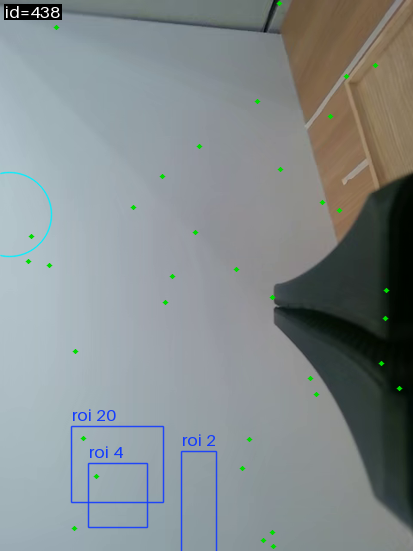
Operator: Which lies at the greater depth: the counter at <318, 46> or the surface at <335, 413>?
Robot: The counter at <318, 46>
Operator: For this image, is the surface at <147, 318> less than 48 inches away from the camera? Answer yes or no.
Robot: Yes
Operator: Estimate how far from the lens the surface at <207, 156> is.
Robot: About 24.4 inches
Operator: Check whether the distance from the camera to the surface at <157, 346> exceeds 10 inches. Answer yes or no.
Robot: Yes
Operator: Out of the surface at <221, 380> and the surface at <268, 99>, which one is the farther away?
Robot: The surface at <268, 99>
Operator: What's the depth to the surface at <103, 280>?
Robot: About 19.9 inches
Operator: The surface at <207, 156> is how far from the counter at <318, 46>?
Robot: About 12.0 inches
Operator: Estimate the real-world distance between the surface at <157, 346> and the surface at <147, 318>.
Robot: About 1.7 inches
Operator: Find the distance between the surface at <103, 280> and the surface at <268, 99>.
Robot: About 20.0 inches
